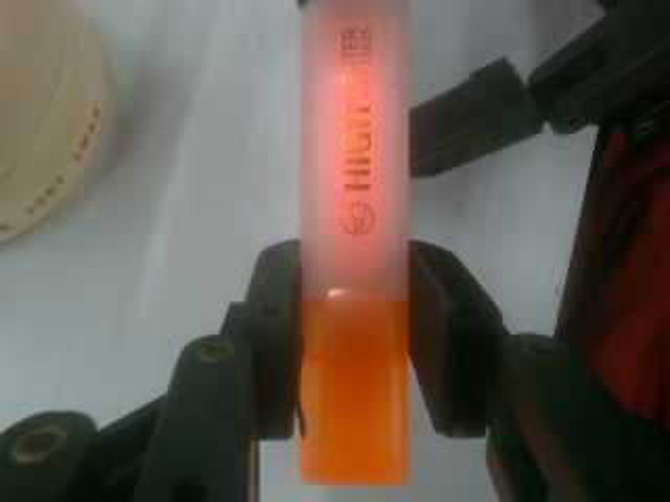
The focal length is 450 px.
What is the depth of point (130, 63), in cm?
15.8
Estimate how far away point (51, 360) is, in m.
0.143
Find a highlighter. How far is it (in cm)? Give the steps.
Pixel: (354, 57)
Opposite edges: (300, 242), (407, 242)
Apparent size = 407 − 300 = 107 px
Actual size ≈ 2.0 cm
Distance from the camera = focal length × actual size ÷ apparent size = 450 × 2.0 ÷ 107 = 8.4 cm
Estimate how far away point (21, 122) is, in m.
0.104
